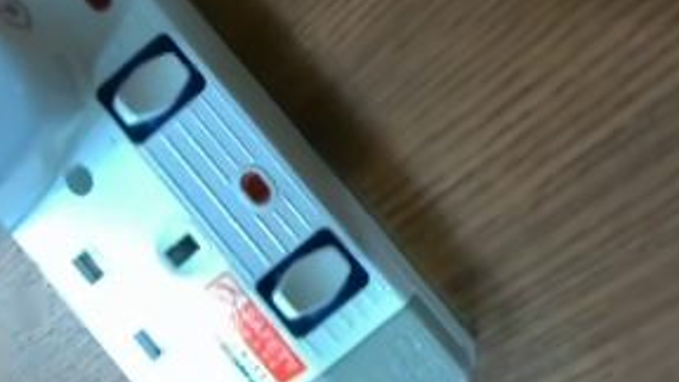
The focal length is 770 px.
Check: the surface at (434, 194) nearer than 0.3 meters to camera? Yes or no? yes
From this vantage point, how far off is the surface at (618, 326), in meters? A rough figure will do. 0.17 meters
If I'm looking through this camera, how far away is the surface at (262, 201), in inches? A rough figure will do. 6 inches
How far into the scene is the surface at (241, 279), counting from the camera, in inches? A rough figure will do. 7 inches
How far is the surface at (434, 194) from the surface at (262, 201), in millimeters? 40 millimeters
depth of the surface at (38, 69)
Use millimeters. 138 millimeters
